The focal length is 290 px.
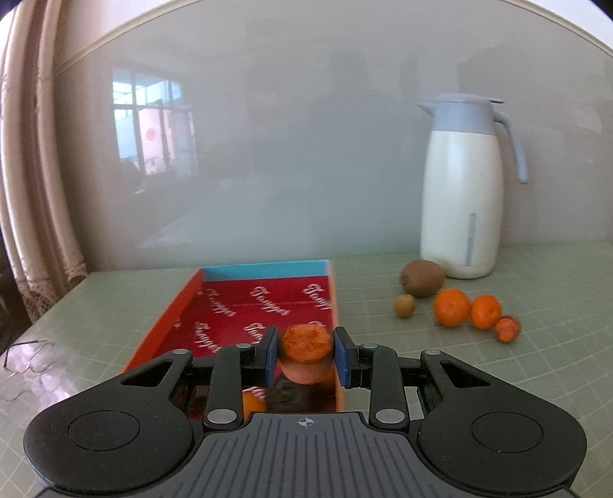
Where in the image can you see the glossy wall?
(307,153)

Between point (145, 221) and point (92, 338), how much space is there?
28.6cm

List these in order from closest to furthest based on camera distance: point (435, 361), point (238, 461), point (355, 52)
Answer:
point (238, 461)
point (435, 361)
point (355, 52)

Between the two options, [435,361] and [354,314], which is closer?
[435,361]

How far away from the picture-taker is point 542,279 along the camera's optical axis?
336 mm

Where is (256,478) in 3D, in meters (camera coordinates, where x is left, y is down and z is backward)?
(0.009, 0.039, -0.042)

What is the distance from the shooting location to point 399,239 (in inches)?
19.27

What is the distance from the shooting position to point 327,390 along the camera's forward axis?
0.210 metres

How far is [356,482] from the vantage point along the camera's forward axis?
0.041 metres

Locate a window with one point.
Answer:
[153,126]

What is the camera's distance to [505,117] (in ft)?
0.958

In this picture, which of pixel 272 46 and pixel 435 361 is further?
pixel 272 46

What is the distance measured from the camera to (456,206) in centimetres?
33.8

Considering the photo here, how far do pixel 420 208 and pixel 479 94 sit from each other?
24.4 centimetres

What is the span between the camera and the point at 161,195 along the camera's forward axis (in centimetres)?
49.2

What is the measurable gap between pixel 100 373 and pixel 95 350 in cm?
5.4

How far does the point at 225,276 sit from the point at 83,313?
0.272 m

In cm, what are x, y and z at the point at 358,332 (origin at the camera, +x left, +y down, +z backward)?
(-5.7, 7.3, -30.3)

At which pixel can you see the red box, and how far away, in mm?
[264, 307], 359 mm

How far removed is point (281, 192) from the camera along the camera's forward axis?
47.5 centimetres
